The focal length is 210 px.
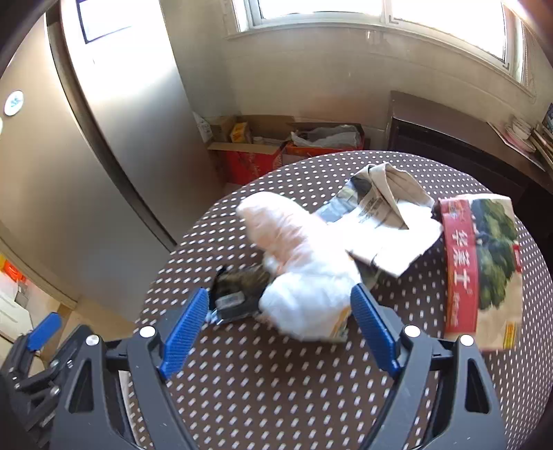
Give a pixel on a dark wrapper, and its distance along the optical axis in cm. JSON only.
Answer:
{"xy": [238, 298], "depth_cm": 16.4}

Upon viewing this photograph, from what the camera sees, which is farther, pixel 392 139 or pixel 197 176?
pixel 197 176

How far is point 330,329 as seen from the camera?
126 mm

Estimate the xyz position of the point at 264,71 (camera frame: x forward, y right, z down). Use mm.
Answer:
(881, -73, -820)

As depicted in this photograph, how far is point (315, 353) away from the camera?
5.32 inches

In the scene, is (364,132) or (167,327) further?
(364,132)

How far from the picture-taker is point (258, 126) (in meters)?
1.167

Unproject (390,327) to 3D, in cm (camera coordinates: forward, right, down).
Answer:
(7.0, 4.4, 3.9)

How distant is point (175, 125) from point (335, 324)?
96.4 centimetres

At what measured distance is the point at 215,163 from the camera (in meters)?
1.208

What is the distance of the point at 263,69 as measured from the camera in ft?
2.863

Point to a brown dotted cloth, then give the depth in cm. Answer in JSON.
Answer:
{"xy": [277, 381], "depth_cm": 12.5}

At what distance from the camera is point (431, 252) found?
16.8 cm

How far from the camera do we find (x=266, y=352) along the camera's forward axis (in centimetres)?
14.0

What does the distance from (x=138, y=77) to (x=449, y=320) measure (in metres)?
0.993

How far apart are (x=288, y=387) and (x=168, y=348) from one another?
102mm

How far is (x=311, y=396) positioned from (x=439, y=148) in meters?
0.704

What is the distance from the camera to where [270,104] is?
1036mm

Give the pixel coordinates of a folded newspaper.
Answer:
[384, 222]

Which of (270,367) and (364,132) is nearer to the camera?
(270,367)
